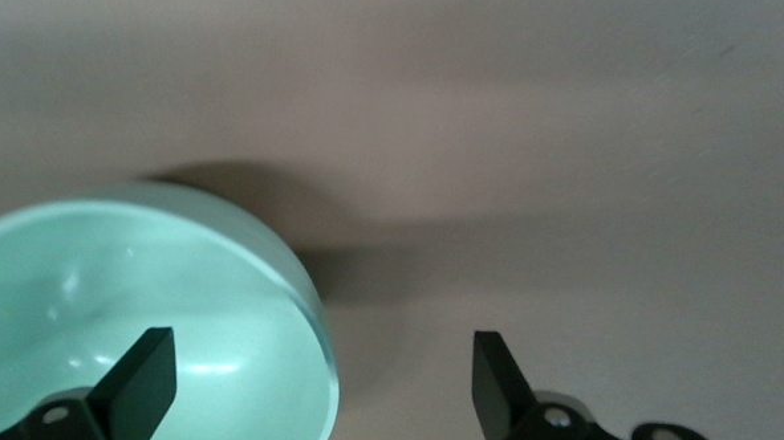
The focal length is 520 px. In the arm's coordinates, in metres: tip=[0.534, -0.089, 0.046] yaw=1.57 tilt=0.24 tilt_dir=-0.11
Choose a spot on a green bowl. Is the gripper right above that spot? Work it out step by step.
Green bowl: at (48, 292)
Spot straight below the gripper: (329, 342)
Gap right in the image ≈ -0.116 m
Gap up in the image ≈ -0.008 m, ignoring height (the point only appears above the landing spot because of the viewpoint)
Image right, in the arm's axes = (cos(yaw), sin(yaw)) = (cos(1.57), sin(1.57)) = (0.001, 1.000)
Image up, in the arm's axes = (-sin(yaw), cos(yaw)) = (-1.000, 0.001)
Move = gap right × image right + gap up × image up = -0.116 × (0.001, 1.000) + (-0.008) × (-1.000, 0.001) = (0.008, -0.116) m
Goal = tip + move = (0.534, -0.089) + (0.008, -0.116) = (0.542, -0.205) m
Length of the move = √(0.008² + (-0.116)²) = 0.116 m
Lined up (within 0.02 m)? 0.116 ≥ 0.02, so no
